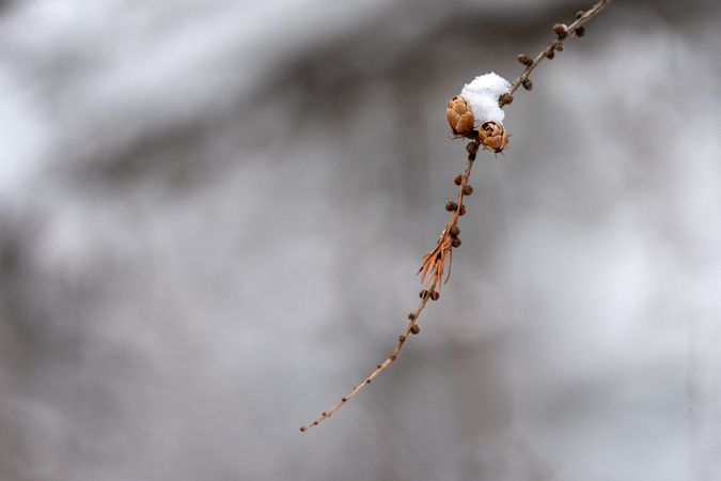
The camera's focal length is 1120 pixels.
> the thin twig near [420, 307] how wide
~0.1 in
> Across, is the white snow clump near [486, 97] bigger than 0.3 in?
yes
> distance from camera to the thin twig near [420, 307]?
~18.7 in
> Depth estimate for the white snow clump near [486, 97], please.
~19.4 in
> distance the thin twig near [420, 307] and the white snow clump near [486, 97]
~3.8 in
